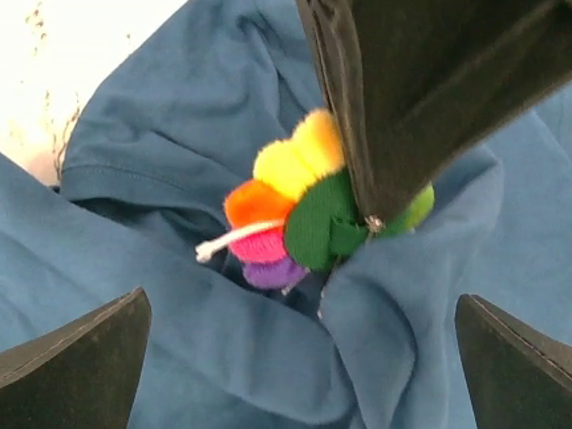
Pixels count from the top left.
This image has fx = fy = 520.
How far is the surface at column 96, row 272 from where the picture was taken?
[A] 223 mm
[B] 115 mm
[A]
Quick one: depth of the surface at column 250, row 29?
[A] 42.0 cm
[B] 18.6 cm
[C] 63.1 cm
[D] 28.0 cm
[D]
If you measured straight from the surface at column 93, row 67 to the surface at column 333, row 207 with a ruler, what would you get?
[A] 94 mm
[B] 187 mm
[B]
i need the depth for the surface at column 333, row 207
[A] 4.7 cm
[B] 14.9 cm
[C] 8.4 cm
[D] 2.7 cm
[B]
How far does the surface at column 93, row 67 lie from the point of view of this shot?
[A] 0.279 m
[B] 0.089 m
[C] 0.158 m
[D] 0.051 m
[A]
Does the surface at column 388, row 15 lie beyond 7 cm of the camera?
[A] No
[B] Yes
[B]
